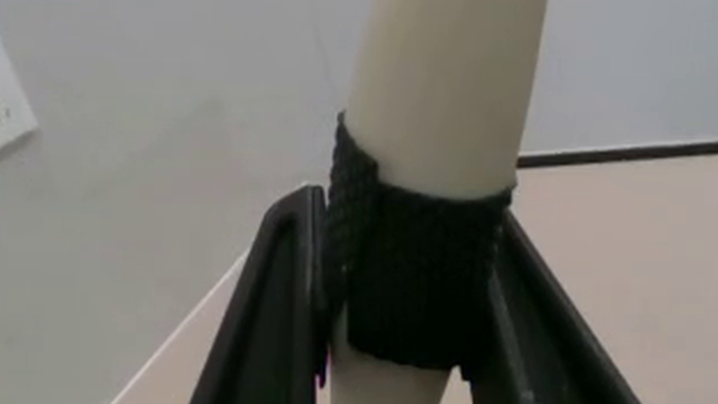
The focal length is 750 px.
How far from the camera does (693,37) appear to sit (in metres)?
2.069

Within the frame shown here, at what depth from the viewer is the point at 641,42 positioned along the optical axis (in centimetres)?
209.8

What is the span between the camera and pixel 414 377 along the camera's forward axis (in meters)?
0.093

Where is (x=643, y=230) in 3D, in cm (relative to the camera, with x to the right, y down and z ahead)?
(28.0, 3.0, 74.9)

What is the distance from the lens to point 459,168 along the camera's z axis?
0.261ft

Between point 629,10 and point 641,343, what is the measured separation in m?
1.655

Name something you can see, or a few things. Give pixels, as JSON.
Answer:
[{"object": "knife", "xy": [439, 65]}]

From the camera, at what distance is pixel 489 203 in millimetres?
83

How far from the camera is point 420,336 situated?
8.8 cm

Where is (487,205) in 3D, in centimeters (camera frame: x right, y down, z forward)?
(1.4, 0.1, 8.3)

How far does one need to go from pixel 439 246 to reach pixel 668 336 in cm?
59.6

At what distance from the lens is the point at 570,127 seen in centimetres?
222.9

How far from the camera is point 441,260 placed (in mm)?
84
